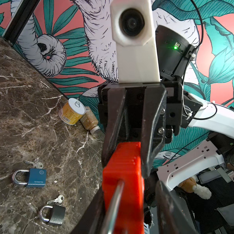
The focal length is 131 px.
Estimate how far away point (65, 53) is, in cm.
60.9
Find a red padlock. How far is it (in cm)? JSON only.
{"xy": [122, 172], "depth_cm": 6.9}
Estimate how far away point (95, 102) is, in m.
0.683
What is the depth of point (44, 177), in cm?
30.5
